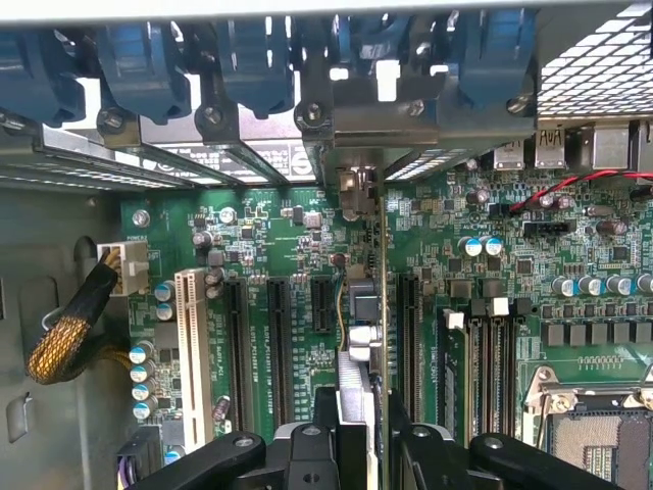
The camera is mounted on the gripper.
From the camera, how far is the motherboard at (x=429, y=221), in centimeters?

About 19.2 cm.

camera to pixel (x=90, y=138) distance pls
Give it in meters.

It's about 0.087 m away.

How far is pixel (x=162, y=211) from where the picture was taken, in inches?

7.6 in.

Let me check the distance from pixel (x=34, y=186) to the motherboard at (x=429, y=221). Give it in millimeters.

It's about 159 mm.

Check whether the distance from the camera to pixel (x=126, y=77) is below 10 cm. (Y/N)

Y

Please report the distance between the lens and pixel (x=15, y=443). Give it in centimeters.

Maybe 13.7 cm.

